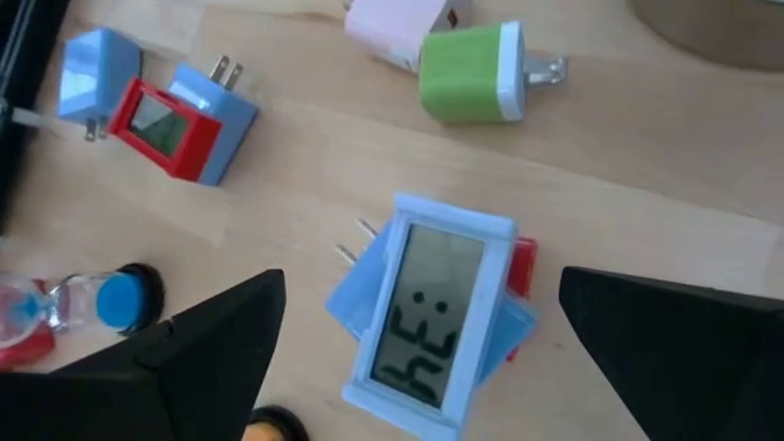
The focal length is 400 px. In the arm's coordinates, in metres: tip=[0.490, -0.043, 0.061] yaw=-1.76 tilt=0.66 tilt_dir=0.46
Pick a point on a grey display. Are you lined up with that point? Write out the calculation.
Grey display: pixel (431, 314)
Where the gripper would land, going straight down: (431, 287)
Offset right in the picture ≈ 0.000 m
Offset up in the picture ≈ -0.007 m
Picture right, in the arm's axes = (cos(yaw), sin(yaw)) = (cos(-1.76), sin(-1.76)) = (-0.188, -0.982)
Picture up, in the arm's axes = (-sin(yaw), cos(yaw)) = (0.982, -0.188)
Move = offset right × picture right + offset up × picture up = 0.000 × (-0.188, -0.982) + (-0.007) × (0.982, -0.188) = (-0.007, 0.001) m
New position = tip + move = (0.490, -0.043) + (-0.007, 0.001) = (0.483, -0.042) m
Distance to move = √((-0.007)² + 0.001²) = 0.007 m
Lined up (within 0.02 m)? 0.007 < 0.02, so yes
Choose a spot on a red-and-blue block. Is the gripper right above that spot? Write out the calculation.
Red-and-blue block: pixel (159, 116)
Where the gripper would land, going straight down: (431, 287)
Offset right in the picture ≈ -0.156 m
Offset up in the picture ≈ 0.086 m
Picture right, in the arm's axes = (cos(yaw), sin(yaw)) = (cos(-1.76), sin(-1.76)) = (-0.188, -0.982)
Picture up, in the arm's axes = (-sin(yaw), cos(yaw)) = (0.982, -0.188)
Move = offset right × picture right + offset up × picture up = -0.156 × (-0.188, -0.982) + 0.086 × (0.982, -0.188) = (0.114, 0.137) m
New position = tip + move = (0.490, -0.043) + (0.114, 0.137) = (0.604, 0.094) m
Distance to move = √(0.114² + 0.137²) = 0.178 m
Lined up (within 0.02 m)? 0.178 ≥ 0.02, so no
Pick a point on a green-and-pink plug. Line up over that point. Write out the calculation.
Green-and-pink plug: pixel (472, 66)
Where the gripper would land, going straight down: (431, 287)
Offset right in the picture ≈ 0.006 m
Offset up in the picture ≈ 0.083 m
Picture right, in the arm's axes = (cos(yaw), sin(yaw)) = (cos(-1.76), sin(-1.76)) = (-0.188, -0.982)
Picture up, in the arm's axes = (-sin(yaw), cos(yaw)) = (0.982, -0.188)
Move = offset right × picture right + offset up × picture up = 0.006 × (-0.188, -0.982) + 0.083 × (0.982, -0.188) = (0.080, -0.021) m
New position = tip + move = (0.490, -0.043) + (0.080, -0.021) = (0.570, -0.064) m
Distance to move = √(0.080² + (-0.021)²) = 0.083 m
Lined up before moving (within 0.02 m)? 0.083 ≥ 0.02, so no
